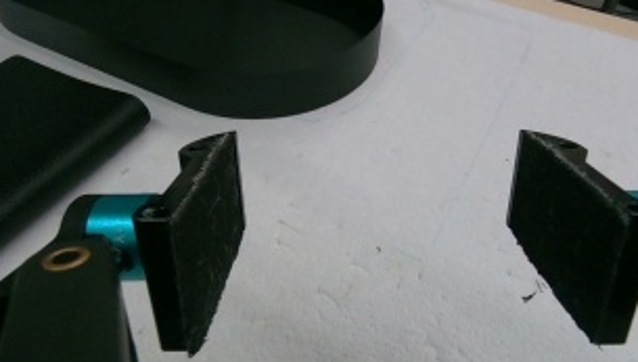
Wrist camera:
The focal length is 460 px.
Query: If I'm looking through this camera, how far away is pixel x=611, y=155 (cm)?
Result: Maybe 23.4 centimeters.
Query: Which is at less depth: pixel x=417, y=319 or pixel x=632, y=153?
Result: Pixel x=417, y=319.
Query: Is pixel x=557, y=116 nearer than 16 centimeters to the camera or not? (Y/N)
Result: N
Query: Of pixel x=3, y=70 and pixel x=235, y=279, which has the smaller depth?
Result: Pixel x=235, y=279, I think.
Query: How much distance lies between pixel x=557, y=116 and pixel x=632, y=153, point to point (cm)?
Result: Looks like 4.4 centimeters.
